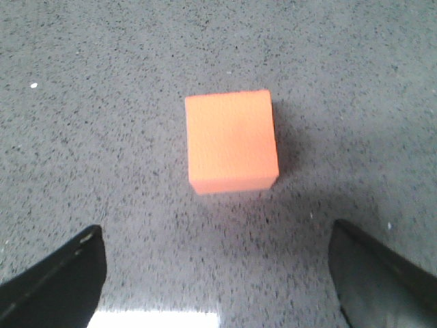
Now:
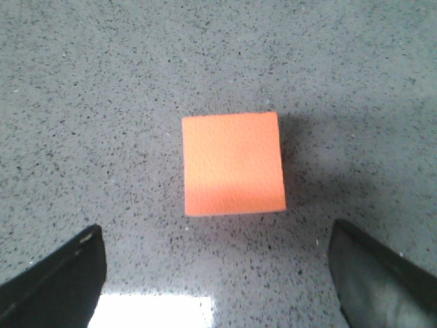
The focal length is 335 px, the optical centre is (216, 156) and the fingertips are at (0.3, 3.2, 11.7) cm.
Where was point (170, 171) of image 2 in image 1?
[175, 153]
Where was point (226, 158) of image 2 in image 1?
[225, 131]
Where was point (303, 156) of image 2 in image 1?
[296, 138]
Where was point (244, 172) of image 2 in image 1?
[240, 143]
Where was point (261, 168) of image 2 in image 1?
[256, 139]
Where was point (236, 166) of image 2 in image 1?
[234, 137]
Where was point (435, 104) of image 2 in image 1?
[417, 88]
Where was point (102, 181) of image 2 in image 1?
[112, 164]
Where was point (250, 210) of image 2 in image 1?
[246, 176]
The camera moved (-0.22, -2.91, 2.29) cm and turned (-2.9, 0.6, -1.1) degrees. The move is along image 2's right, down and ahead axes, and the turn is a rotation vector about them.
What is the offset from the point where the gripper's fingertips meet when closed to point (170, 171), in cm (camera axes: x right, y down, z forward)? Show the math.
Match in image 1: (175, 153)
Lens distortion: small
Corrected for the turn = (175, 153) rotated by (2.9, -0.6, 1.1) degrees = (172, 135)
Shift in y = 135 − 171 = -36 px
Pixels from centre = 135 − 156 = -21 px
Depth = (focal length × move down − pixels from centre × move ahead) ÷ shift = (335 × (-2.91) − (-21) × 2.29) ÷ (-36) = (-974.85 − (-48.09)) ÷ (-36) = -926.76 ÷ (-36) = 25.7 cm
Right of the camera = (x − centre x) × depth ÷ focal length = (170 − 216) × 25.7 ÷ 335 = -3.5 cm
Down from the camera = (y − centre y) × depth ÷ focal length = (171 − 156) × 25.7 ÷ 335 = 1.2 cm
From the fingertips = (right, down, depth) − fingertips = (-3.5, 1.2, 25.7) − (0.3, 3.2, 11.7) = (-3.8, -2.0, 14.0) cm
Is that point where the fingertips would close? no
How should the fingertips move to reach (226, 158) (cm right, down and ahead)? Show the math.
Match in image 1: (225, 131)
Lens distortion: small
Corrected for the turn = (225, 131) rotated by (2.9, -0.6, 1.1) degrees = (222, 114)
Shift in y = 114 − 158 = -44 px
Pixels from centre = 114 − 156 = -42 px
Depth = (focal length × move down − pixels from centre × move ahead) ÷ shift = (335 × (-2.91) − (-42) × 2.29) ÷ (-44) = (-974.85 − (-96.18)) ÷ (-44) = -878.67 ÷ (-44) = 20.0 cm
Right of the camera = (x − centre x) × depth ÷ focal length = (226 − 216) × 20.0 ÷ 335 = 0.6 cm
Down from the camera = (y − centre y) × depth ÷ focal length = (158 − 156) × 20.0 ÷ 335 = 0.1 cm
From the fingertips = (right, down, depth) − fingertips = (0.6, 0.1, 20.0) − (0.3, 3.2, 11.7) = (0.3, -3.1, 8.3) cm
Is that point where the fingertips would close? no
